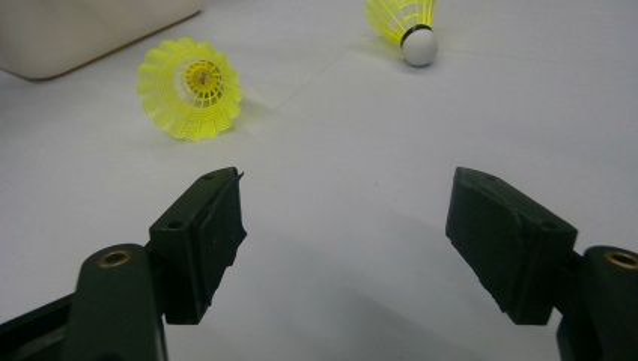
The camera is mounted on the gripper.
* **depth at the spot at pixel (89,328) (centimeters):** 5.0
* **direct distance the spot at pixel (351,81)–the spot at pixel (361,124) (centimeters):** 5.9
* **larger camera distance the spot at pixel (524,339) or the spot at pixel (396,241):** spot at pixel (396,241)
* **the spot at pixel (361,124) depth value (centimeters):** 21.3
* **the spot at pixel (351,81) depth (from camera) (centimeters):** 25.6
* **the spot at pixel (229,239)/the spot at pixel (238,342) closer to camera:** spot at pixel (229,239)
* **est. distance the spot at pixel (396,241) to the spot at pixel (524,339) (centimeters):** 5.7
